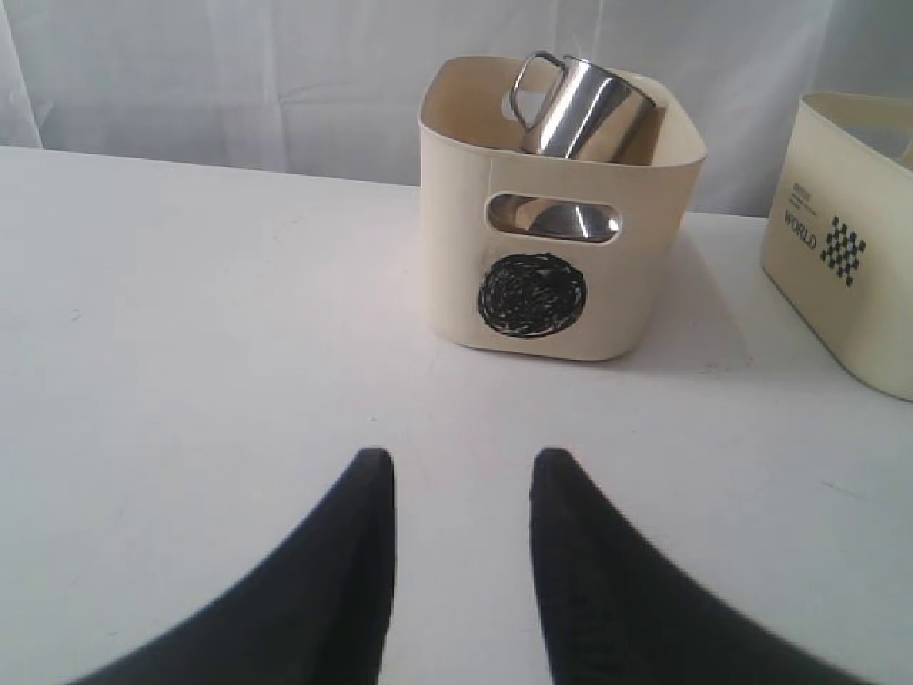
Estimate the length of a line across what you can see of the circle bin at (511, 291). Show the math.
Real size ≈ 15.5 cm
Edge pixels: (422, 195), (678, 225)
Apparent size = √((678 - 422)² + (225 - 195)²) = 258 px
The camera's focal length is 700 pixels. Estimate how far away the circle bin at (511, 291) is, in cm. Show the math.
Depth = focal length × real size / apparent size = 700 × 15.5 / 258 = 42.1 cm
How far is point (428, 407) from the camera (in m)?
0.421
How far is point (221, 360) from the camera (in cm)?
44.4
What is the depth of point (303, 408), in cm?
41.0
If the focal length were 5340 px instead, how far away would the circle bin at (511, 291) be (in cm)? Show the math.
Depth = focal length × real size / apparent size = 5340 × 15.5 / 258 = 320.8 cm
